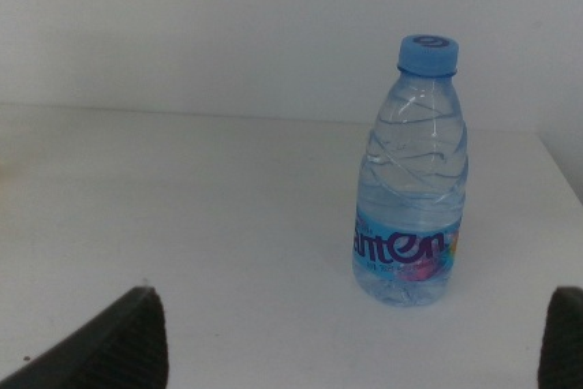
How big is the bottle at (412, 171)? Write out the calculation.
Actual span ~ 16.8 cm
Opposite edges: (398, 305), (428, 35)
Span in pixels = sqrt((428 - 398)**2 + (305 - 35)**2) = 272 px
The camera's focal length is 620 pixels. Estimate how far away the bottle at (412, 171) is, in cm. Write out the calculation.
Distance from the camera = focal length * actual span / span in pixels = 620 * 16.8 / 272 = 38.3 cm
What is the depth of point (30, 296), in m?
0.388
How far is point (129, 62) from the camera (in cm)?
62.6
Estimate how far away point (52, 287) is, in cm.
39.8
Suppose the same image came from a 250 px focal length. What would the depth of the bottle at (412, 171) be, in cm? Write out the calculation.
Distance from the camera = focal length * actual span / span in pixels = 250 * 16.8 / 272 = 15.4 cm
